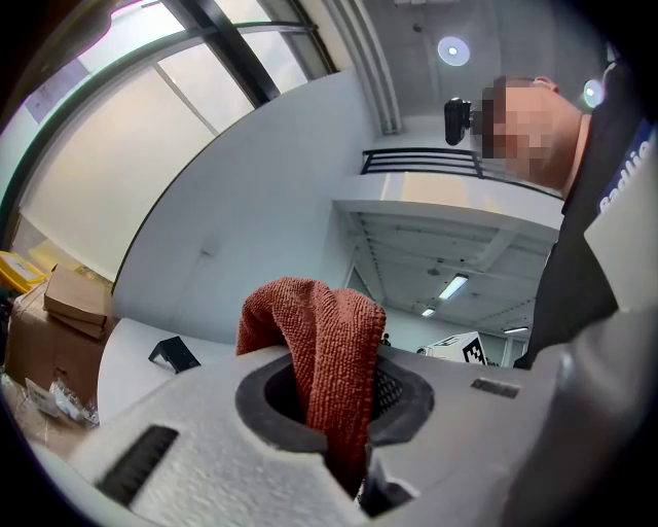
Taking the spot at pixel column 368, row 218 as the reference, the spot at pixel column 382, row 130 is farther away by 1.0 feet.
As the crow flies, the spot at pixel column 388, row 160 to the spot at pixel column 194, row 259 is 8.0 feet.
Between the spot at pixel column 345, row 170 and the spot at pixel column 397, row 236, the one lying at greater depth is the spot at pixel column 397, row 236.
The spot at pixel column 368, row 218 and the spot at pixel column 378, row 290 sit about 9.4 feet from each other.
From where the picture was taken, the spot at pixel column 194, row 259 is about 2.2 feet away.
